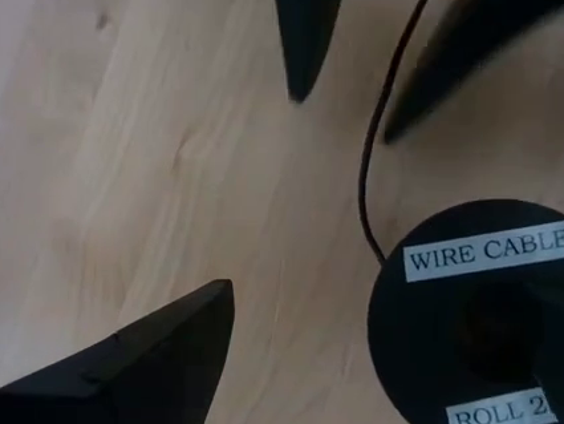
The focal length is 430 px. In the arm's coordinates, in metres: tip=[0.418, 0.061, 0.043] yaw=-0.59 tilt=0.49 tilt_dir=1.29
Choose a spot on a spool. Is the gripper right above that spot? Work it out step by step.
Spool: at (504, 324)
Spot straight below the gripper: (375, 299)
Gap right in the image ≈ 0.032 m
Gap up in the image ≈ -0.007 m
Image right, in the arm's axes = (cos(yaw), sin(yaw)) = (cos(-0.59), sin(-0.59)) = (0.831, -0.556)
Image up, in the arm's axes = (-sin(yaw), cos(yaw)) = (0.556, 0.831)
Move = gap right × image right + gap up × image up = 0.032 × (0.831, -0.556) + (-0.007) × (0.556, 0.831) = (0.023, -0.024) m
Goal = tip + move = (0.418, 0.061) + (0.023, -0.024) = (0.441, 0.037) m
Length of the move = √(0.023² + (-0.024)²) = 0.033 m
Lined up (within 0.02 m)? 0.033 ≥ 0.02, so no
